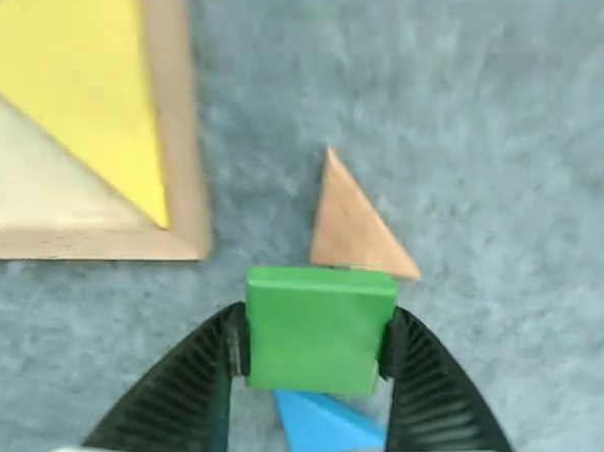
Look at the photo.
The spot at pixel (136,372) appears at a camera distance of 0.164 m.
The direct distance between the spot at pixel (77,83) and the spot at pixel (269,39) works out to 0.051 m.
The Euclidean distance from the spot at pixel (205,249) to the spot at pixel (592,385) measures 0.139 m.
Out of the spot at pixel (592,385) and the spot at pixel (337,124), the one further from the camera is the spot at pixel (592,385).
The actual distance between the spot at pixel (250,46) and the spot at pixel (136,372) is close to 0.116 m.
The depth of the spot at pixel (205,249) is 0.141 m.
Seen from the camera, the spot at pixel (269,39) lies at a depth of 0.124 m.
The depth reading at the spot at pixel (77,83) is 0.123 m.
